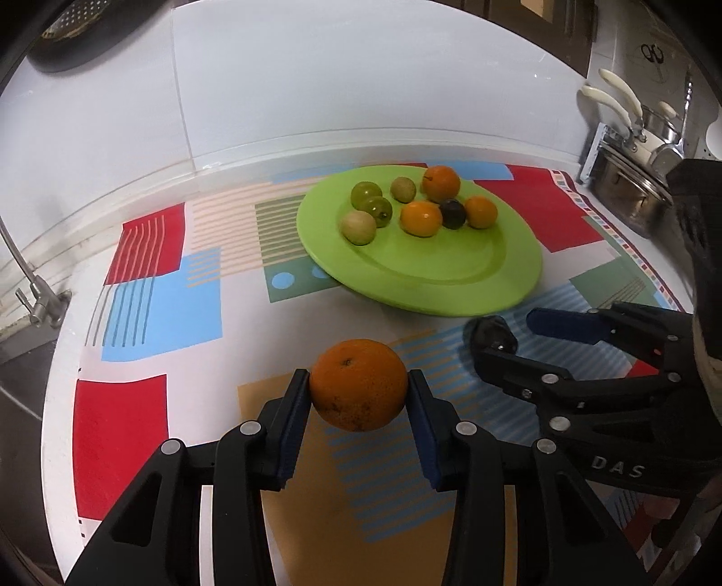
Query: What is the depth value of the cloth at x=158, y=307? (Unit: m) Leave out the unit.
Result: 0.178
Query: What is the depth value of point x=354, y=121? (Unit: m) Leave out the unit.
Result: 0.270
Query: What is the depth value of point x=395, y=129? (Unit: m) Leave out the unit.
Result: 0.292
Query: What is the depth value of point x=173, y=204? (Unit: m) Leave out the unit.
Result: 0.245
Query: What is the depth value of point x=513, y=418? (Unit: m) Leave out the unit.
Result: 0.136
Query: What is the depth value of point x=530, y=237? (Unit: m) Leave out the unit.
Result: 0.221
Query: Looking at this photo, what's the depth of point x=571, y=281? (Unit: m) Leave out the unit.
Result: 0.215
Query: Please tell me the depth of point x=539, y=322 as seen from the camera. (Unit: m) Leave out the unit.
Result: 0.158
